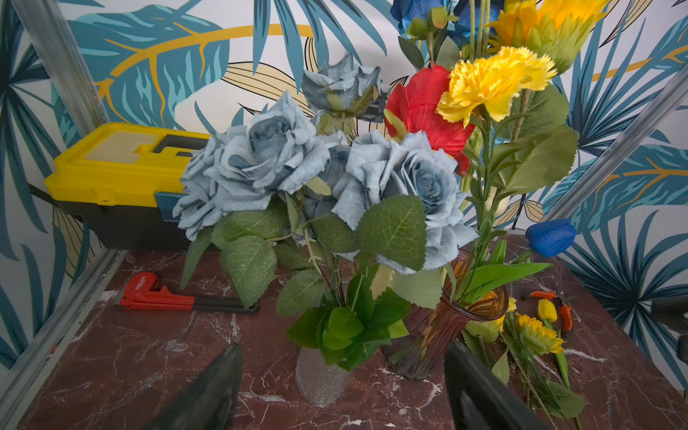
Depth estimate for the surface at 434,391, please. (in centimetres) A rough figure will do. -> 40
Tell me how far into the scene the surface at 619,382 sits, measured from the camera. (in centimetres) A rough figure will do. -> 49
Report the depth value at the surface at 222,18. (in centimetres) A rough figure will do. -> 39
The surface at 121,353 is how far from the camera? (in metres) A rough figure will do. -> 0.35
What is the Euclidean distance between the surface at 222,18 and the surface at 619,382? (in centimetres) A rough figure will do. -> 98
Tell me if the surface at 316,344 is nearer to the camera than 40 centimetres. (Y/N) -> Y
